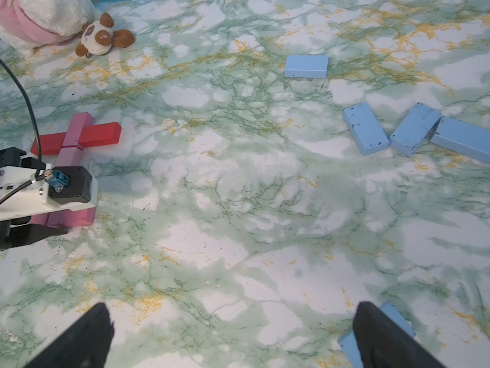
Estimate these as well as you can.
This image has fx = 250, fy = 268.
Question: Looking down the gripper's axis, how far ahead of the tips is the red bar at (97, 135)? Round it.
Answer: Roughly 0.31 m.

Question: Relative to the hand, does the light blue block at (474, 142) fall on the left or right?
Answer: Right.

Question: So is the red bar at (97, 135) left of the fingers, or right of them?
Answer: Left.

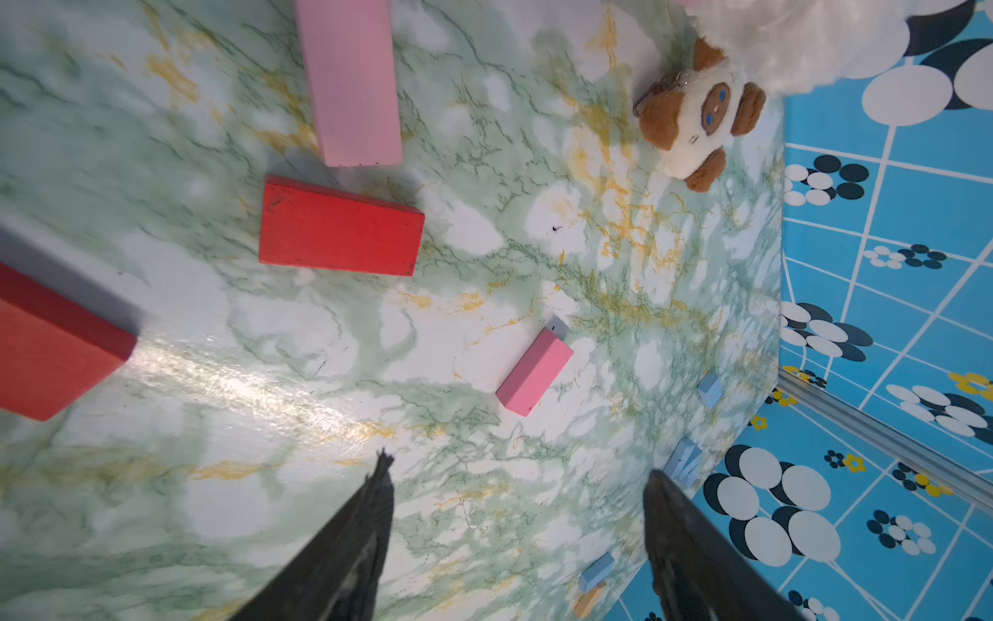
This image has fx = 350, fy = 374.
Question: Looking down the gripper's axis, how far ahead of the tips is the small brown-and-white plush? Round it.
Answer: Roughly 0.19 m.

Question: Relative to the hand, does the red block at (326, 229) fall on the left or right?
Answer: Left.

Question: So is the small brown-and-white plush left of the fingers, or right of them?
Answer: Right.

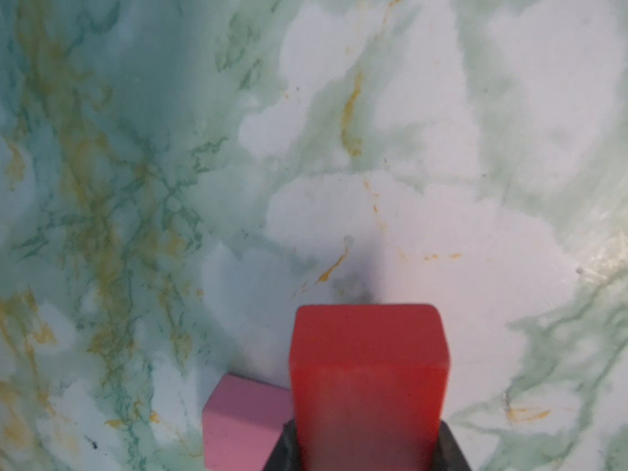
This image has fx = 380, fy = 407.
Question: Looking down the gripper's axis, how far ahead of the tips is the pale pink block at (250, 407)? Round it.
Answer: Roughly 0.02 m.

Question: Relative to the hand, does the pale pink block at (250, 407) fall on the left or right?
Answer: Left.

